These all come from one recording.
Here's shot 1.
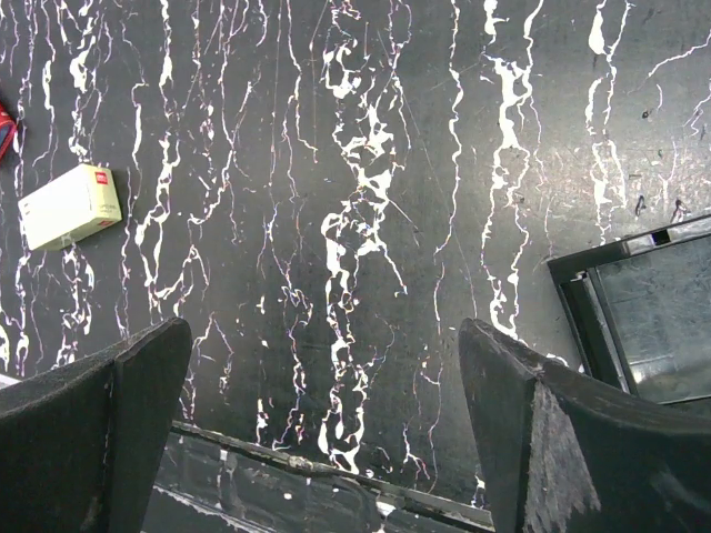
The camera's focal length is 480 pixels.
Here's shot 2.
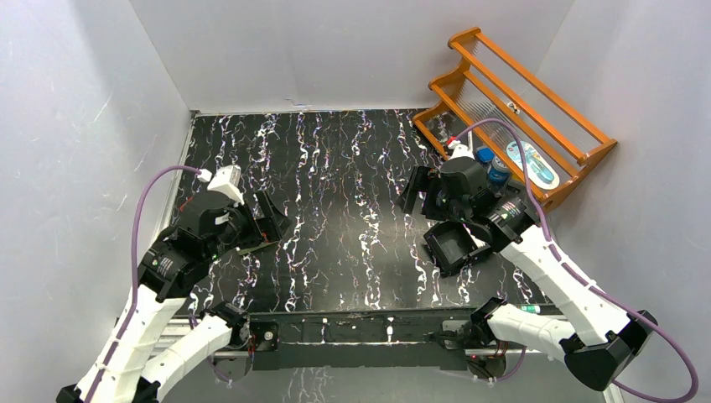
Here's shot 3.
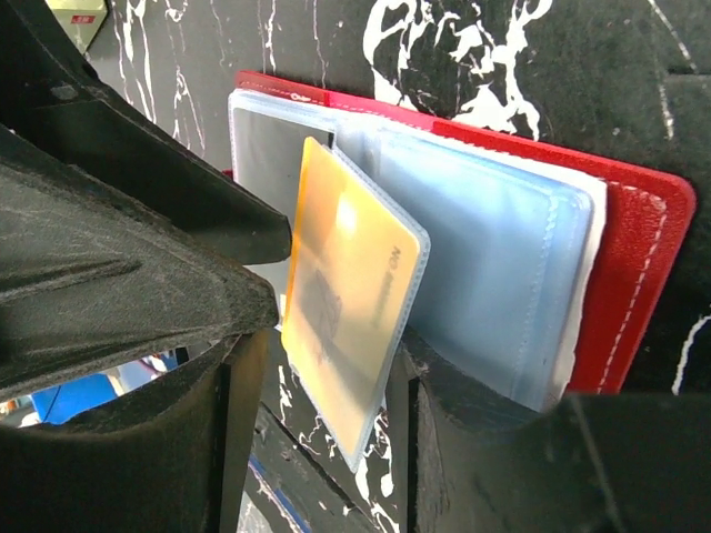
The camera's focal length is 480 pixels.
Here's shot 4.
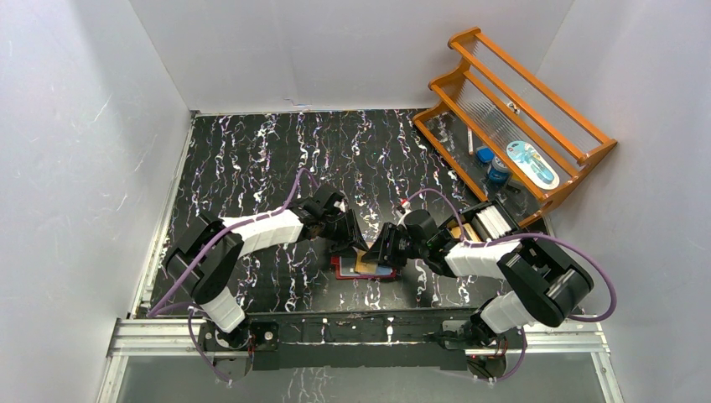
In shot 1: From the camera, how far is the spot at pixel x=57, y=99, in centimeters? Estimated at 52.1 centimeters.
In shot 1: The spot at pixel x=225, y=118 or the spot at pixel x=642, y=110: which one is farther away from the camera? Probably the spot at pixel x=225, y=118.
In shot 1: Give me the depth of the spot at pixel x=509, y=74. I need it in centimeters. 33.5 centimeters, roughly.
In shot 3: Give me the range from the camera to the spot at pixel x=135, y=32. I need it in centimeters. Close to 26.4 centimeters.
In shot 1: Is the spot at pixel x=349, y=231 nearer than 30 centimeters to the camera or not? Nope
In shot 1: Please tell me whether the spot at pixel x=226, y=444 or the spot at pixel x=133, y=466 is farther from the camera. The more distant is the spot at pixel x=226, y=444.
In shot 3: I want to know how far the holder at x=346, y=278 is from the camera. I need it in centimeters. Looks like 13.6 centimeters.
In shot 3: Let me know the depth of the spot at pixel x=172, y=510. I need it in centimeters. That's 6.7 centimeters.
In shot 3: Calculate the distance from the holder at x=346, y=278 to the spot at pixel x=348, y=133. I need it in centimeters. Best guess: 4.1 centimeters.
